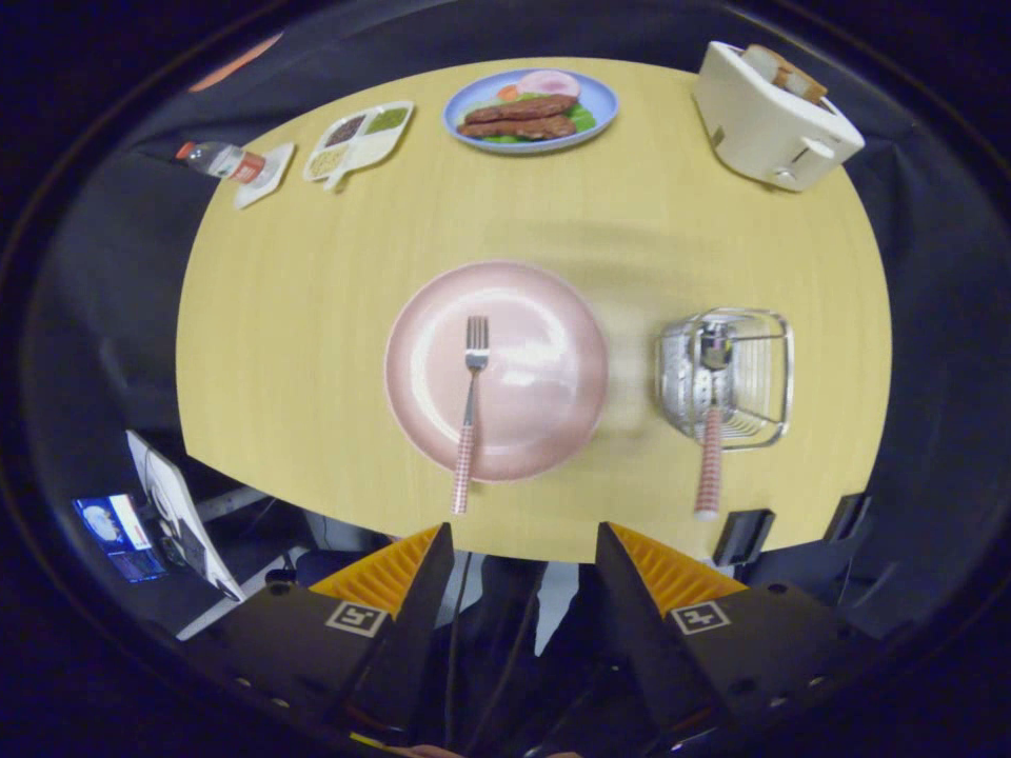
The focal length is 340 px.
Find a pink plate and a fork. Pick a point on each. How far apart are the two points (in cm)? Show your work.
Pink plate: at (547, 370), depth ~ 28.8 cm
Fork: at (471, 417), depth ~ 28.7 cm
Difference in the image plane ~ 8.0 cm
Depth difference = 28.8 - 28.7 = 0.1 cm
Straight-line distance = sqrt(difference in the image plane**2 + depth difference**2) = sqrt(8.0**2 + 0.1**2) = 8.0 cm
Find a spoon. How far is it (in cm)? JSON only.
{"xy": [711, 443], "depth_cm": 17.8}
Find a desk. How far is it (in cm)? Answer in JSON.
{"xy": [295, 316], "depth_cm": 31.2}
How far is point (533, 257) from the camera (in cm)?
28.4
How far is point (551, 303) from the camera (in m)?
0.28
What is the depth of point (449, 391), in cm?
29.9
